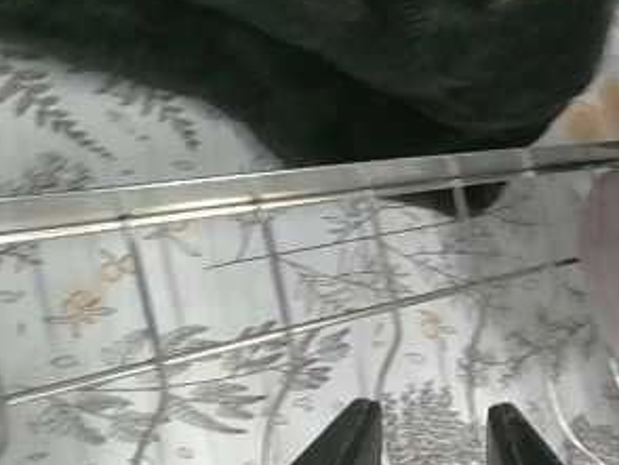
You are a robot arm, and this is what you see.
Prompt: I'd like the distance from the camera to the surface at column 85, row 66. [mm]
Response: 250

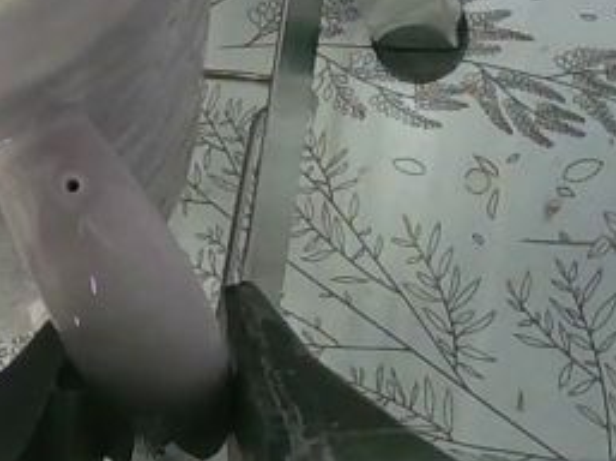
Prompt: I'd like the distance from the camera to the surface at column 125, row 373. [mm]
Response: 107

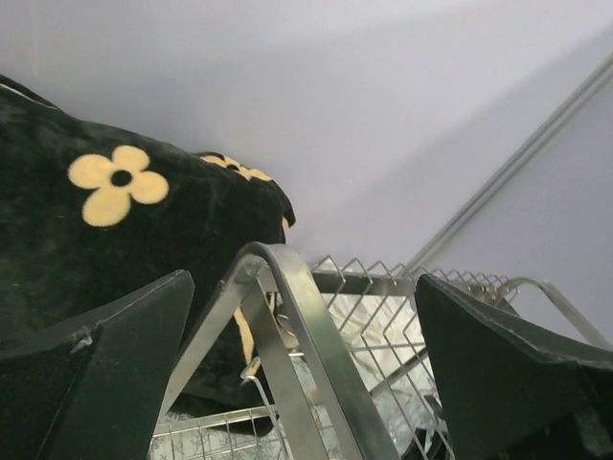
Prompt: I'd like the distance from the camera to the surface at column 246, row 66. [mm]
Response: 591

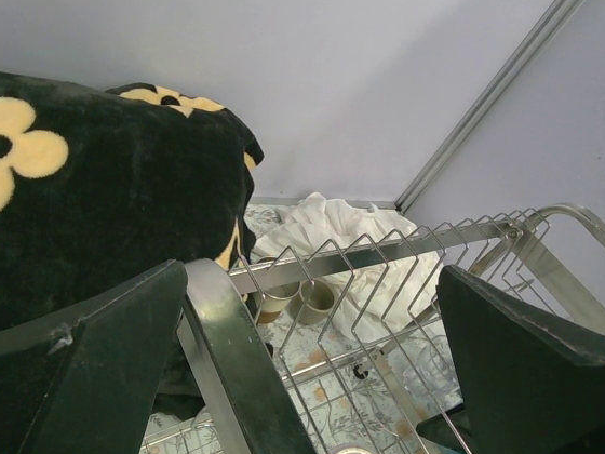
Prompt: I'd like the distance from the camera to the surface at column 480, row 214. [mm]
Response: 908

